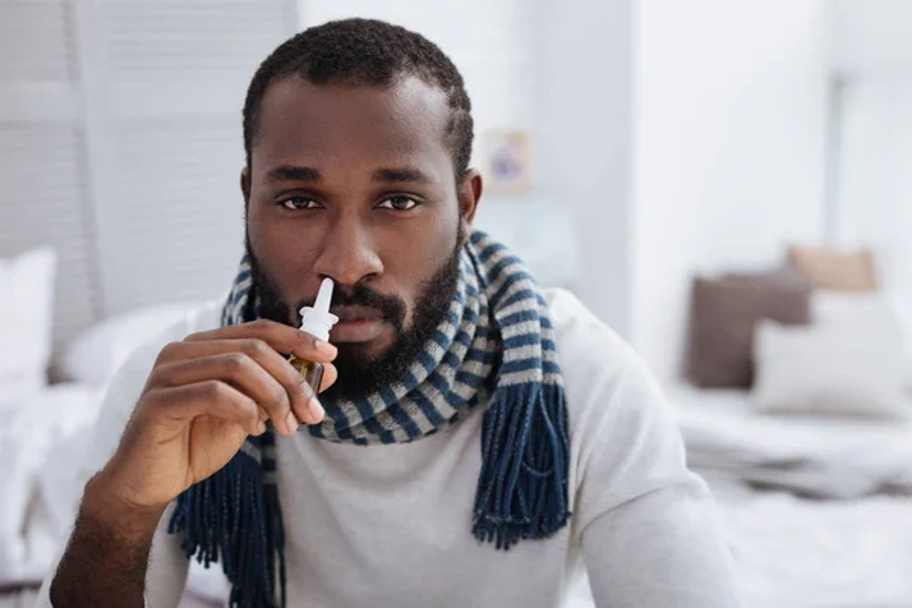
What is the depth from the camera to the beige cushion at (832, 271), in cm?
328.1
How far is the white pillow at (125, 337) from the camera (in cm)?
246.7
